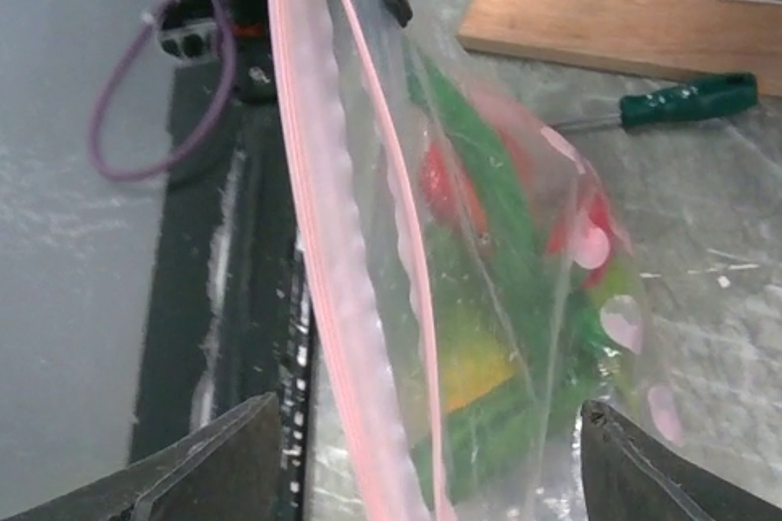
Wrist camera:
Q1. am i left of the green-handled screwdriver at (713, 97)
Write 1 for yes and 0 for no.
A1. 1

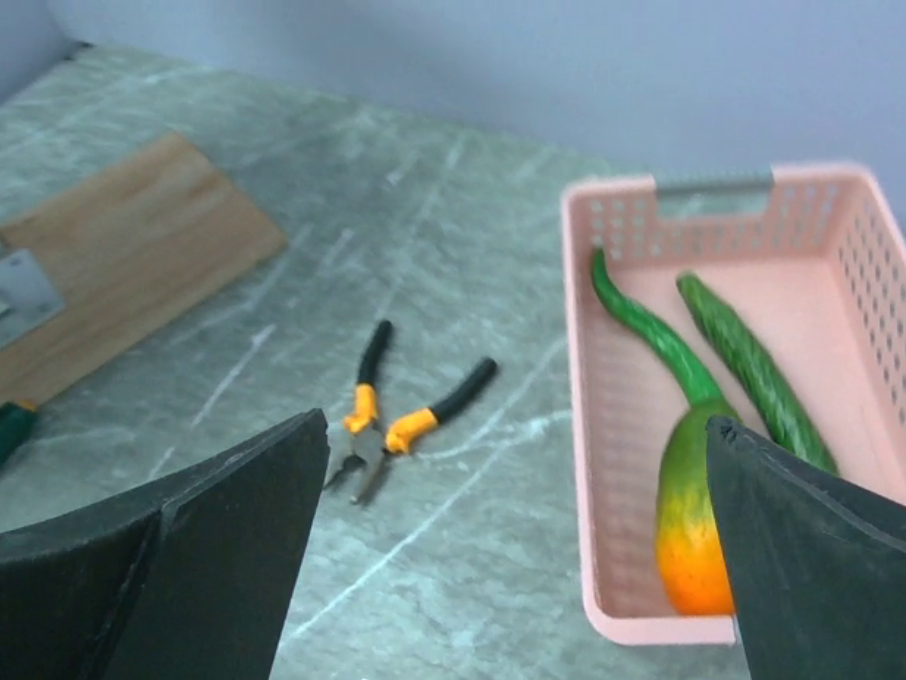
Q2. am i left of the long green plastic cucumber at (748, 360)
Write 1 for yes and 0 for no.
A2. 1

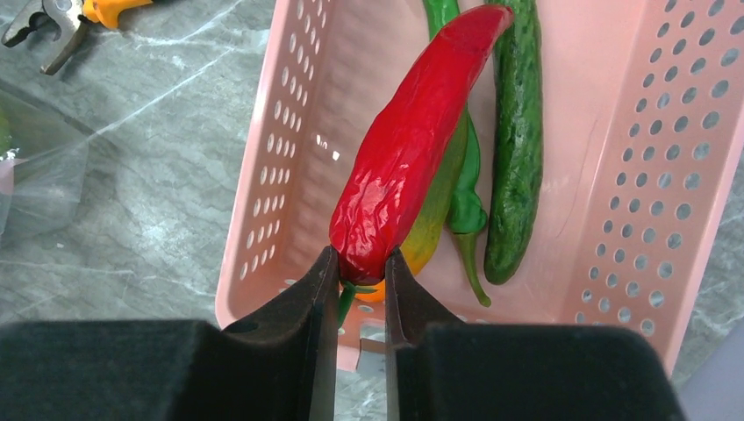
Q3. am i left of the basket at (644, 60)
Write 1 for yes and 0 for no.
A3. 1

